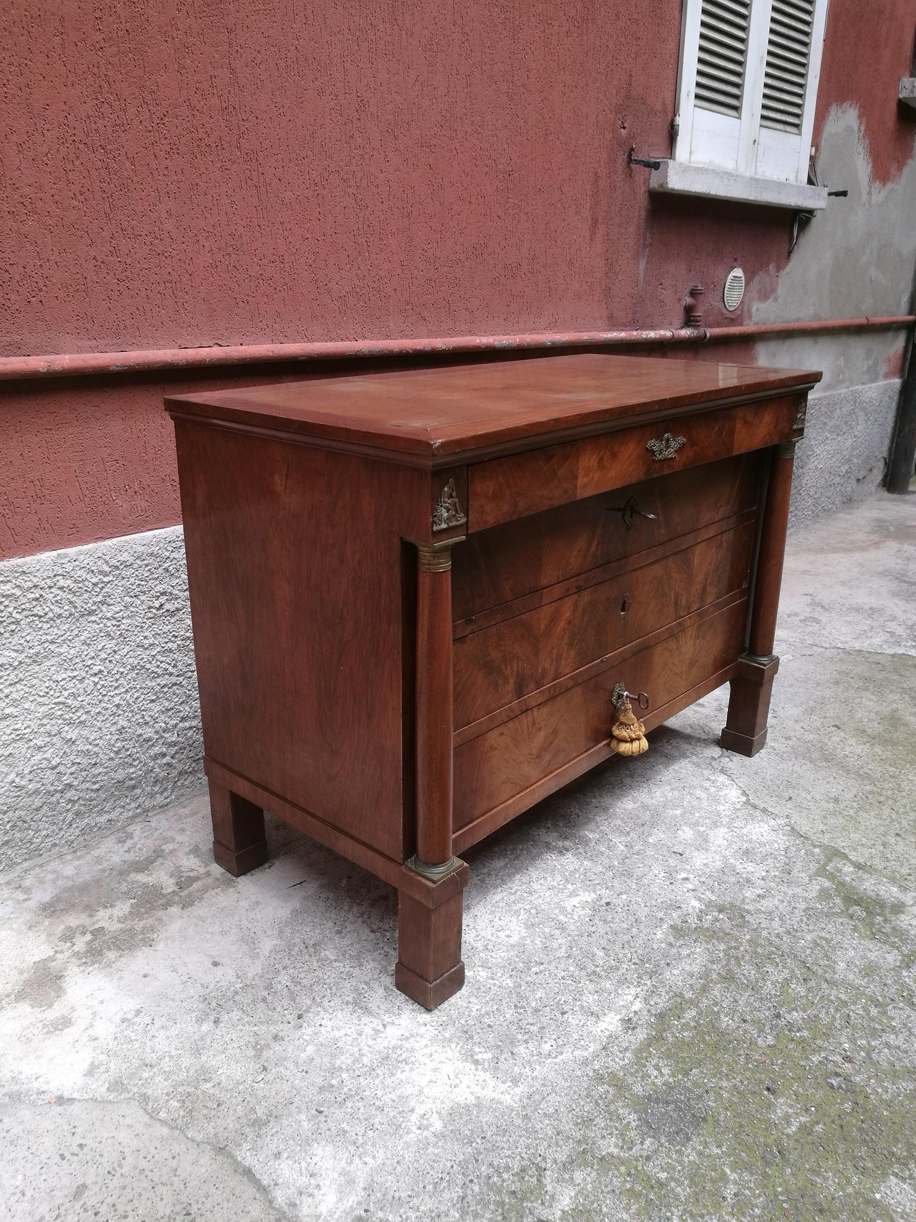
**which is deeper the side panel of chest @ (301, 622) or the point at (647, 798)**
the point at (647, 798)

**If I'm looking through this camera, how far away is the point at (179, 792)? Roughly is fine.**
approx. 2.9 m

**Report the depth value at the square wooden foot @ (430, 940). Roughly is fine.**
approx. 2.2 m

**Estimate the true distance between the wooden column @ (435, 803) and the wooden tabletop @ (482, 402). Roughly is fine.**
approx. 0.7 m

**Say how far the square wooden foot @ (430, 940) is from the wooden chest of drawers @ (469, 594). Roughly is fine.**
approx. 0.6 m

